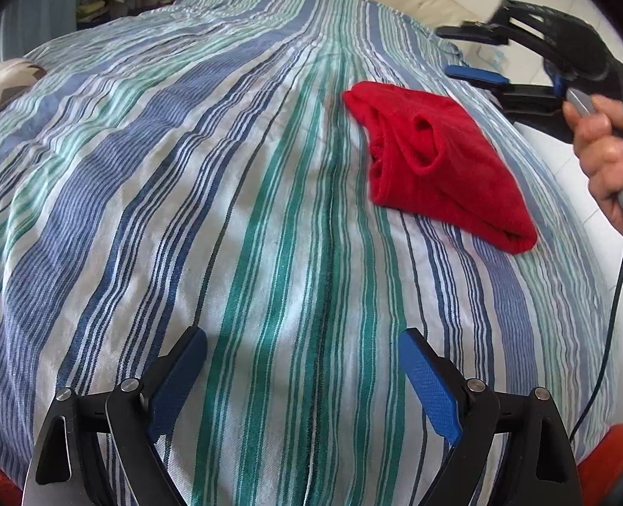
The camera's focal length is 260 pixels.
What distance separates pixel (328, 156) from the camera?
It's about 0.198 metres away.
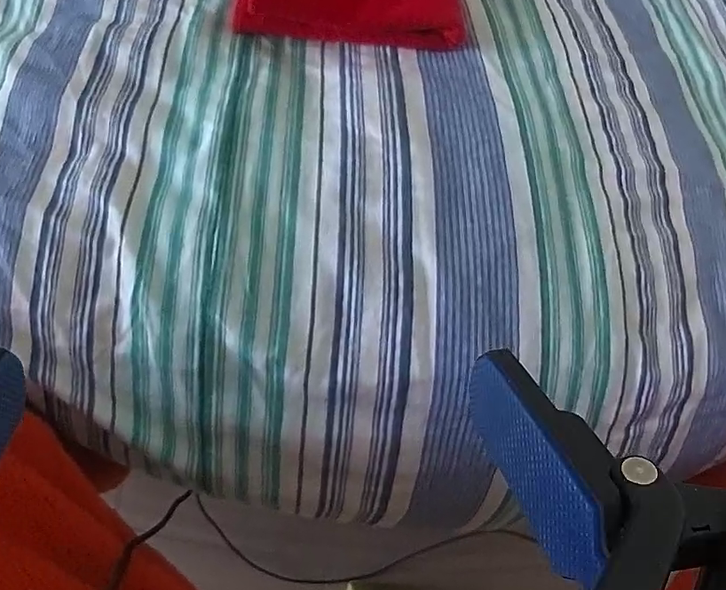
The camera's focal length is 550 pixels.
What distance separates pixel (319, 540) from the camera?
It's about 0.704 metres away.
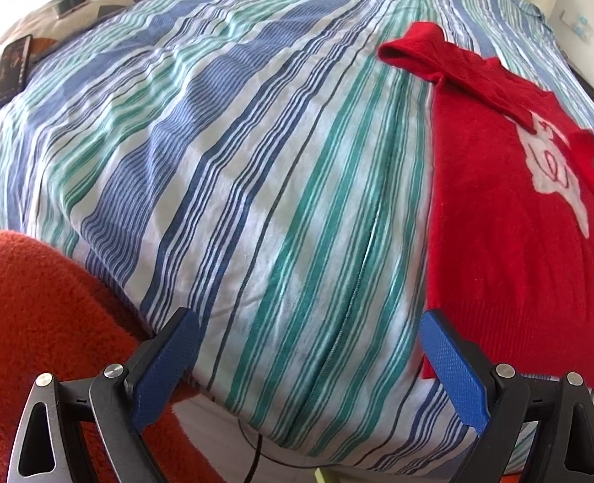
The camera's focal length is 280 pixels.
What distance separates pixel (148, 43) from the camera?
It's about 0.276 metres away.
